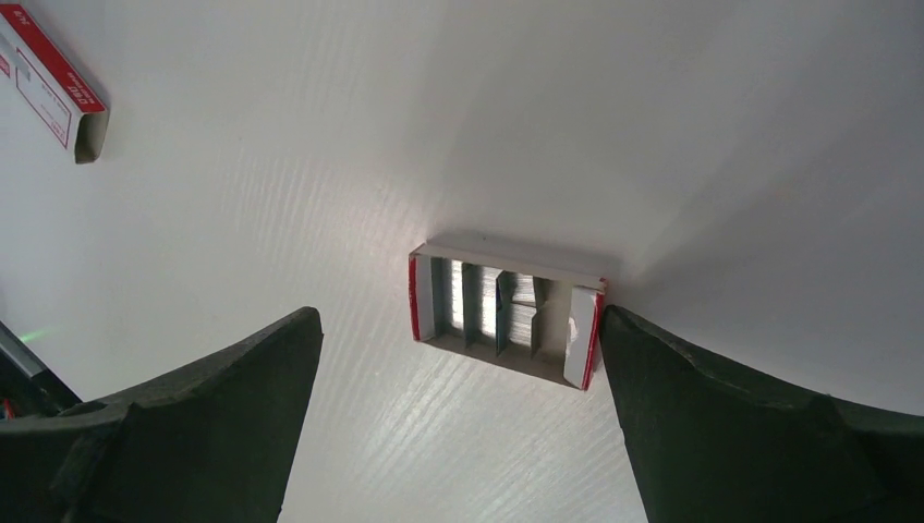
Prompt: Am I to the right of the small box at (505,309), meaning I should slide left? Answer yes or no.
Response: no

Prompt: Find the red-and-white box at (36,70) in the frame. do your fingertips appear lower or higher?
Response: In the frame, the fingertips appear lower than the red-and-white box at (36,70).

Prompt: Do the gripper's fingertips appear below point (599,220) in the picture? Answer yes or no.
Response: Yes.

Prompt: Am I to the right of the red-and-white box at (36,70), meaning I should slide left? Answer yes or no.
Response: yes

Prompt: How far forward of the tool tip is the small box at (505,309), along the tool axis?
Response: Ignoring sideways offset, the small box at (505,309) is ahead of the fingertips along the approach axis by 9 mm.

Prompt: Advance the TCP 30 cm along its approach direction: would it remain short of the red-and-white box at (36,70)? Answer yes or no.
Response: no

